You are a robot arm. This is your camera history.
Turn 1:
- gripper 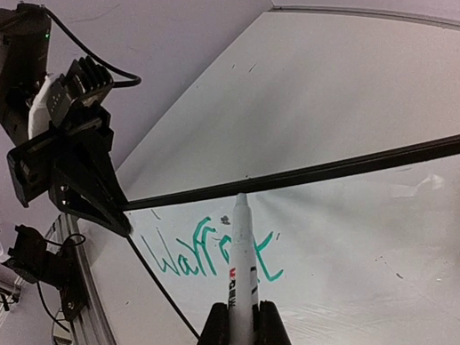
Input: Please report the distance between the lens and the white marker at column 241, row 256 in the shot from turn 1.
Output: ~10.6 centimetres.
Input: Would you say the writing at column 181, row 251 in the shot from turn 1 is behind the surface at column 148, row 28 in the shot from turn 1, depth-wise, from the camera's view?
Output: Nope.
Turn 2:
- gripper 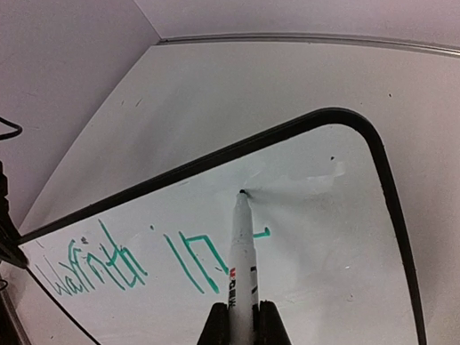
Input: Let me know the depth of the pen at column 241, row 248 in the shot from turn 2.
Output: ~10.9 centimetres.
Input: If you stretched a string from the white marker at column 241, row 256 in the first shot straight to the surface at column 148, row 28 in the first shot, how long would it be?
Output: ~64.7 centimetres.
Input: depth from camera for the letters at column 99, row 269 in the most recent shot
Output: ~19.7 centimetres.
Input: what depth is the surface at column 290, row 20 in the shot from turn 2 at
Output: ~52.7 centimetres.
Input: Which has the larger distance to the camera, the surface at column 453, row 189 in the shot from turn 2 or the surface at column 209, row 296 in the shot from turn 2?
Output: The surface at column 453, row 189 in the shot from turn 2.
